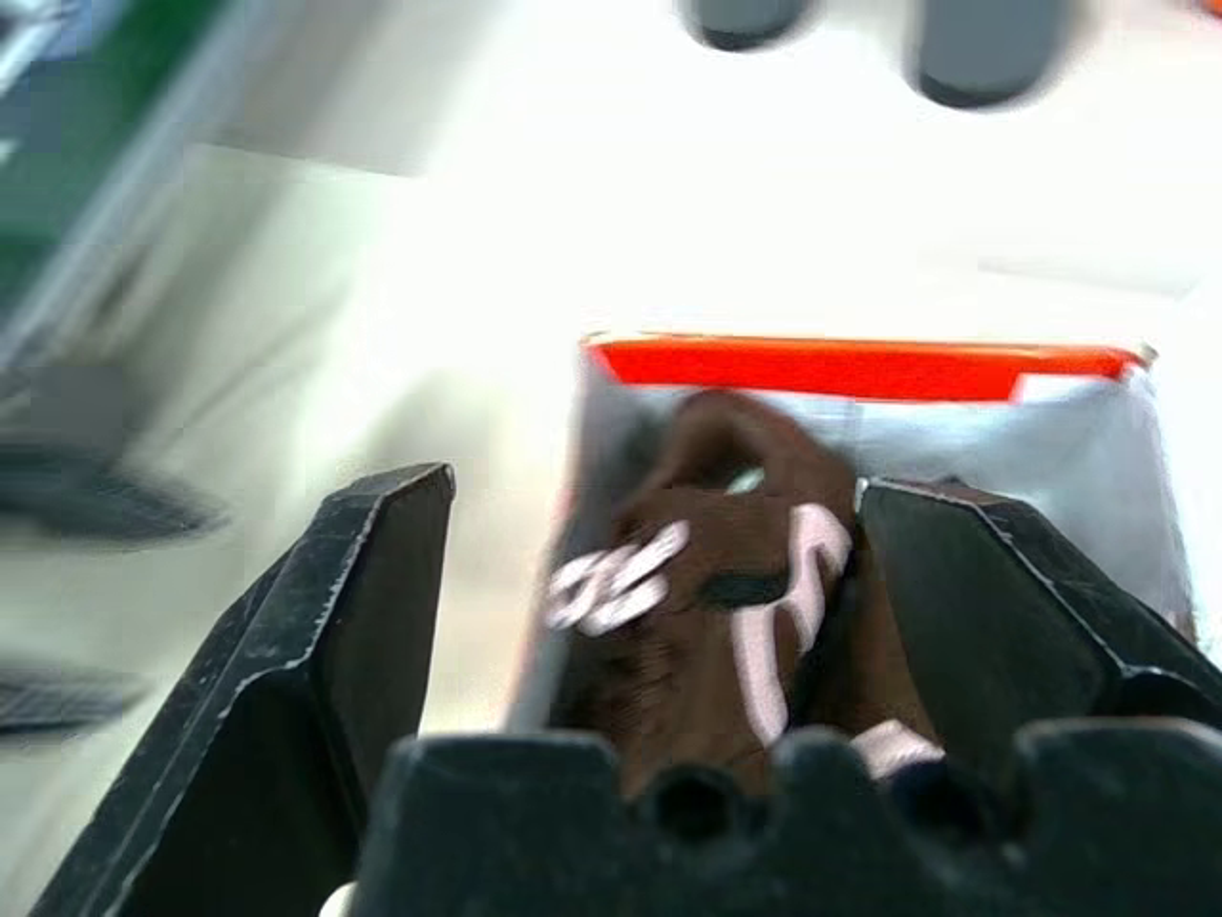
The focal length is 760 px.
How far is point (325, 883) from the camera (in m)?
0.064
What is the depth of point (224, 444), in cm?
31.0
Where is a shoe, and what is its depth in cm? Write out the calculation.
Position in the image: (694, 619)
Edges: (579, 557), (813, 640)
Apparent size = sqrt((813 - 579)^2 + (640 - 557)^2) = 248 px
Actual size: about 6.0 cm
Distance from the camera = focal length * actual size / apparent size = 760 * 6.0 / 248 = 18.4 cm
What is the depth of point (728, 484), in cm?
21.2
